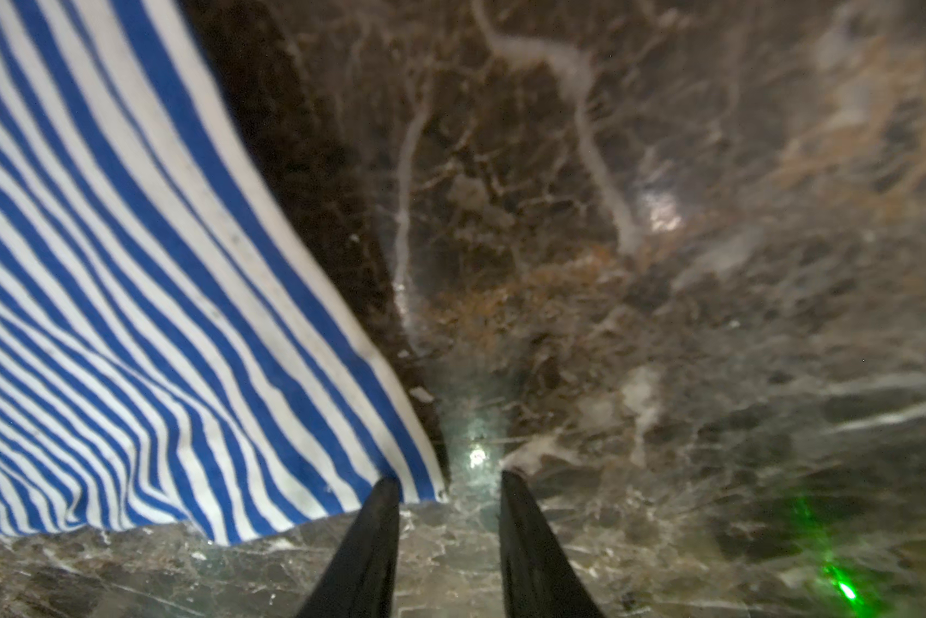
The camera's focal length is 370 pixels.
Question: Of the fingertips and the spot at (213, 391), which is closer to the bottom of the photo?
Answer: the fingertips

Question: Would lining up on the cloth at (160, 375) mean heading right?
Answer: no

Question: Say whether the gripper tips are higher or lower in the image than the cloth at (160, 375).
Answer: lower

